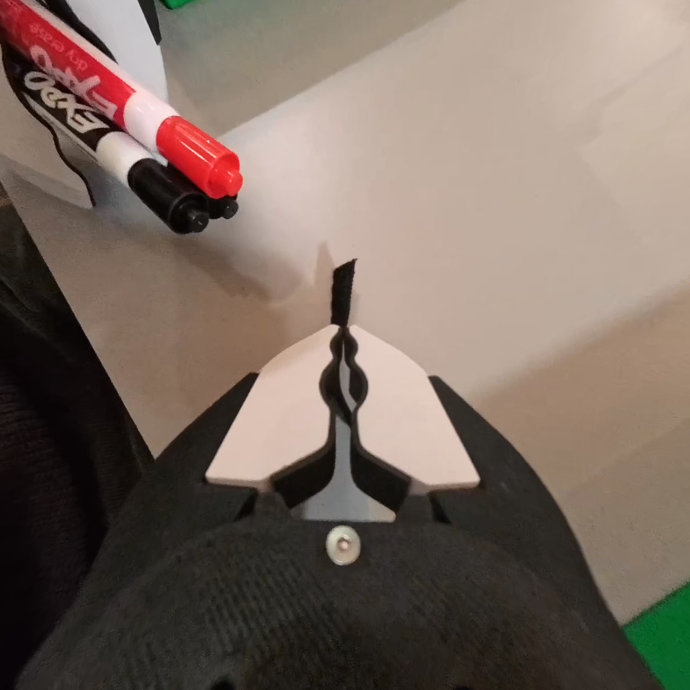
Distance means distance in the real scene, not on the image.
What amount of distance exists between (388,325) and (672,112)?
24.2 cm

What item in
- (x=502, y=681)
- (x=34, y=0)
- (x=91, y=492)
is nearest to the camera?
(x=502, y=681)

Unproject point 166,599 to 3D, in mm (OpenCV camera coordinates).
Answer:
(-27, 38, 44)

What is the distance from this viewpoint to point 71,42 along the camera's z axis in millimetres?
97

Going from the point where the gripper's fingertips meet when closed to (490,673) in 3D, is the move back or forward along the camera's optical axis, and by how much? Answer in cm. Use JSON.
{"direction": "back", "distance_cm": 10.8}

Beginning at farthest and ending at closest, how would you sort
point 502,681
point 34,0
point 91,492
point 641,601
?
point 91,492, point 641,601, point 34,0, point 502,681

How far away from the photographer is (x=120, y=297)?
16.3 cm

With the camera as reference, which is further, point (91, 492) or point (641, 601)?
point (91, 492)

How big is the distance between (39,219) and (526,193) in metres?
0.291

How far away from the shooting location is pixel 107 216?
16.8 cm

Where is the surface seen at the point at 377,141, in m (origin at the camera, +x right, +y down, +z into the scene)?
(0.021, -0.128, 0.182)

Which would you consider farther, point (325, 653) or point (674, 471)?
point (674, 471)

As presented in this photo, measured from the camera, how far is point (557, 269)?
0.584 ft

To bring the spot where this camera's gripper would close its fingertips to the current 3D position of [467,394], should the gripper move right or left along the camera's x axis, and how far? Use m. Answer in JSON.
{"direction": "right", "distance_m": 0.071}

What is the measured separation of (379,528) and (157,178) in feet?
0.430

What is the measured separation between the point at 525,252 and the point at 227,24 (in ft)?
0.783

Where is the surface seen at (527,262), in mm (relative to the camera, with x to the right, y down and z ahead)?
(112, -50, 178)

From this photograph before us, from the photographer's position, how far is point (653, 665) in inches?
5.33

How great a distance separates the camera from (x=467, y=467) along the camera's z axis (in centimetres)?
6.8

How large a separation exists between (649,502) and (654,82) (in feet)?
0.890

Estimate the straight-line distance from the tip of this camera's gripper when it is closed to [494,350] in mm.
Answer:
92

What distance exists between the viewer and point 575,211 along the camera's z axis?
183 mm

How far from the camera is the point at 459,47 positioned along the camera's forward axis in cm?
19.2

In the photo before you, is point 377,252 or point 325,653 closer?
point 325,653

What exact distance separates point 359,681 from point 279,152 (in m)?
0.219

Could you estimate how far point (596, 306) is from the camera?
176mm

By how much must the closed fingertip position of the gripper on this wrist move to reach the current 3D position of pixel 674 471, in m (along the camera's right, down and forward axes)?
(0.190, 0.080, 0.021)
